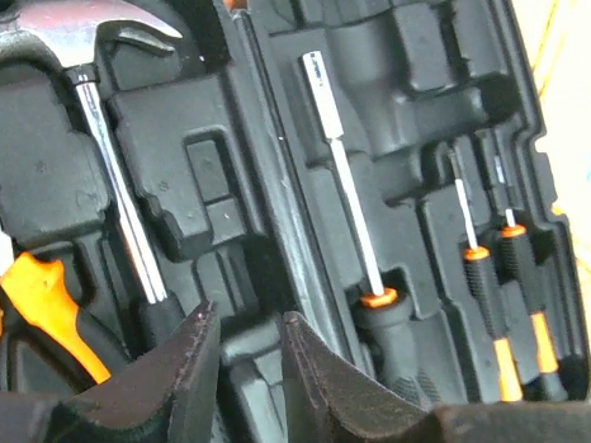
Input: in this photo, which way does the small screwdriver at x=478, y=263 have to slide to end up at the case at x=220, y=140: right or left?
Output: left
Input: From the hammer at x=50, y=26, in which camera directions and by how much does the small screwdriver at x=478, y=263 lie? Left/right, up/down, forward/back please. (in centimetres)
Output: right 17.3, down 7.7, forward 7.5
Input: Left or right: which lateral move takes the gripper away from the thin screwdriver at x=518, y=253?
Output: left
Input: Ignoring horizontal offset, is the hammer at x=50, y=26 down or up from the case at x=220, y=140 in the frame?
Output: up
